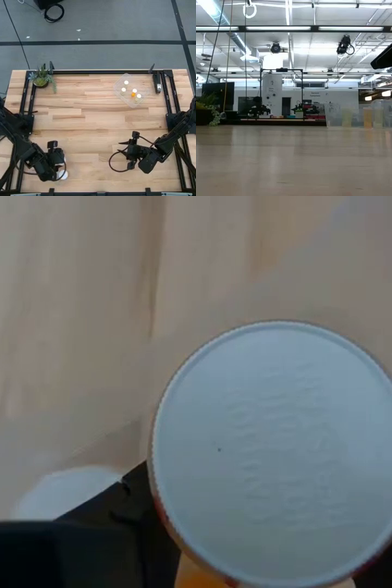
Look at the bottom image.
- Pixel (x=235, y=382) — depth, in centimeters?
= 6.2
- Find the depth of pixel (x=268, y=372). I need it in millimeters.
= 62
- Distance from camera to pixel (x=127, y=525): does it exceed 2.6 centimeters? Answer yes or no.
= Yes
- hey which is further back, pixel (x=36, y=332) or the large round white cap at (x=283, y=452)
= pixel (x=36, y=332)
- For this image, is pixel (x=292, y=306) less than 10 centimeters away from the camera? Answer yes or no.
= No
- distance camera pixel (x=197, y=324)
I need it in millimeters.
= 191
